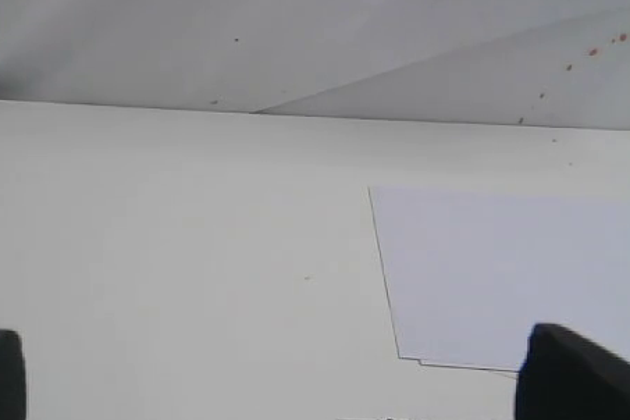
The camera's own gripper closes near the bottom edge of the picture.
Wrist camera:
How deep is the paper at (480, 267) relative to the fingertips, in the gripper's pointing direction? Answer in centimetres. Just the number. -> 34.6
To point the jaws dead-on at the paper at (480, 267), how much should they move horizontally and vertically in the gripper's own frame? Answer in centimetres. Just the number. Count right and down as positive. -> (+14.9, +13.2)
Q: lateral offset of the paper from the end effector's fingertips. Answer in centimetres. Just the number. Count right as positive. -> +14.9
